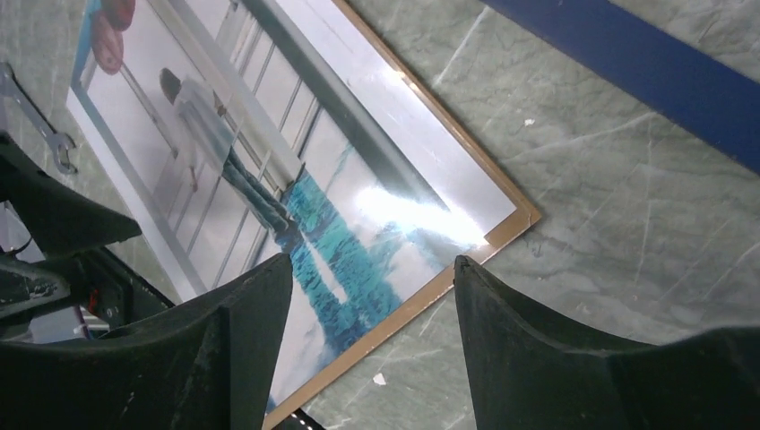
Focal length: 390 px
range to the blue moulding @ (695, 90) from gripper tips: 13.5 cm
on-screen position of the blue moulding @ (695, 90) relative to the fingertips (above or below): above
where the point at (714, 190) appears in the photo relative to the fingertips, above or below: above
